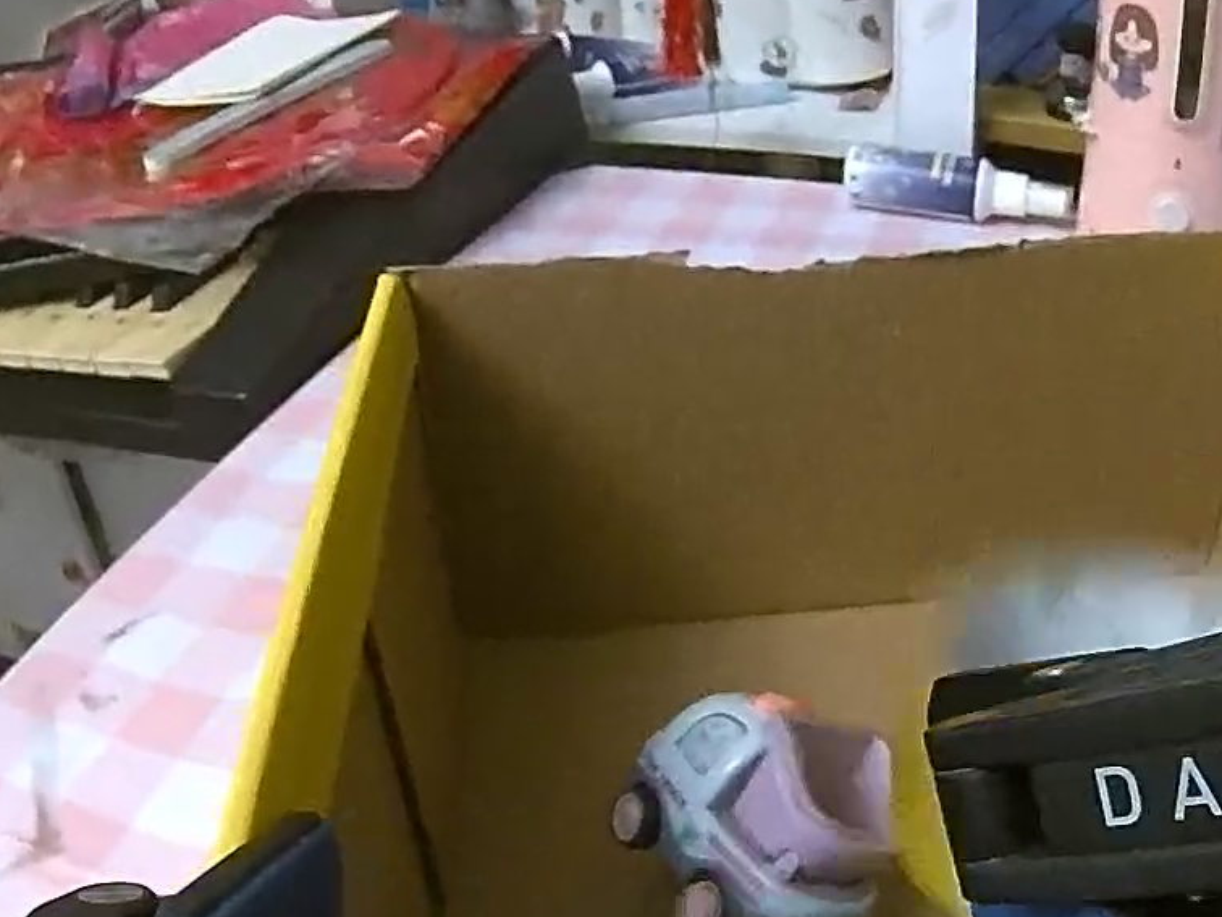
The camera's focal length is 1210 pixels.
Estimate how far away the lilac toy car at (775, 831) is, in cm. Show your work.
True size ≈ 5.7 cm
Edge pixels: (635, 774), (880, 875)
Apparent size = √((880 - 635)² + (875 - 774)²) = 265 px
Depth = focal length × true size / apparent size = 1210 × 5.7 / 265 = 26.0 cm
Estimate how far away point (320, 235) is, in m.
0.534
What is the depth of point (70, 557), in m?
1.165
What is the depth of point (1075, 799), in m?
0.100
